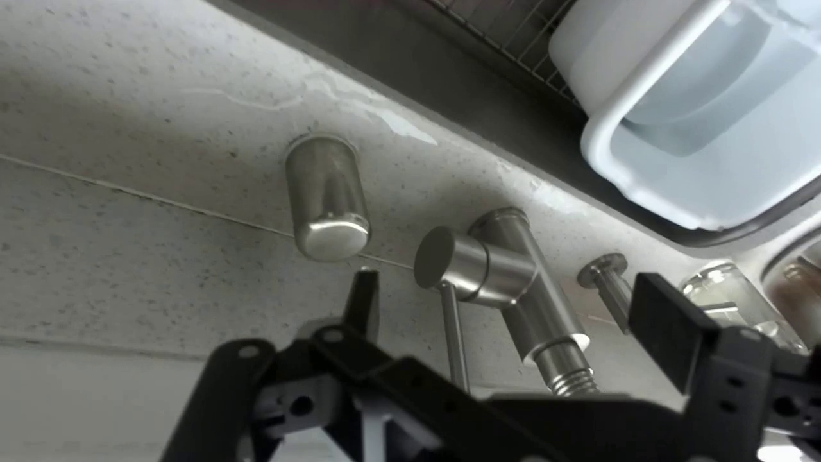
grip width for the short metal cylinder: 4.0 cm
